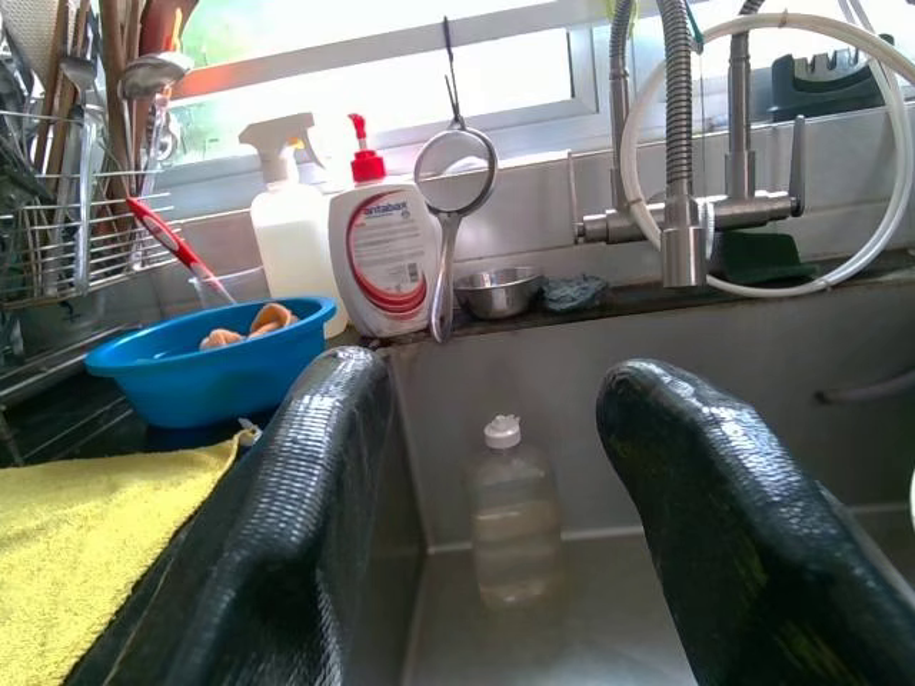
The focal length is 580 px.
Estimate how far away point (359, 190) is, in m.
0.481
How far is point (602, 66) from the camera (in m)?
0.575
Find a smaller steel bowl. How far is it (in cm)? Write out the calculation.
Position in the image: (501, 293)
Opposite edges: (459, 301), (541, 286)
Size in pixels = sqrt((541 - 459)**2 + (301 - 286)**2) = 83 px
Physical size ~ 7.3 cm
Depth = focal length * physical size / size in pixels = 580 * 7.3 / 83 = 51.0 cm
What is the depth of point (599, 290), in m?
0.497
